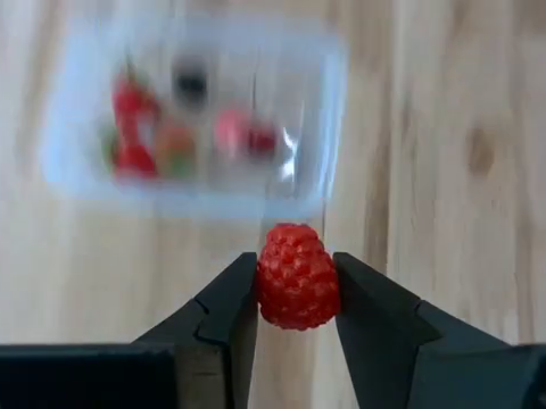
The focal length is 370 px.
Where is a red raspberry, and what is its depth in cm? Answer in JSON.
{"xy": [298, 274], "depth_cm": 9.1}
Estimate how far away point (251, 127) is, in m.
0.27
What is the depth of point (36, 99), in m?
0.27
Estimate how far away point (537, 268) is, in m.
0.25
